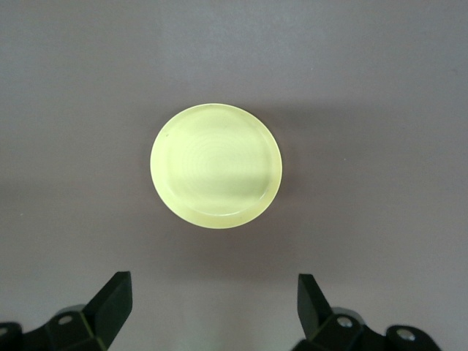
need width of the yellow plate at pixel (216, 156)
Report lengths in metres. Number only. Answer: 0.185
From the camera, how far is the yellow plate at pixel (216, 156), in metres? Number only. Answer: 0.403
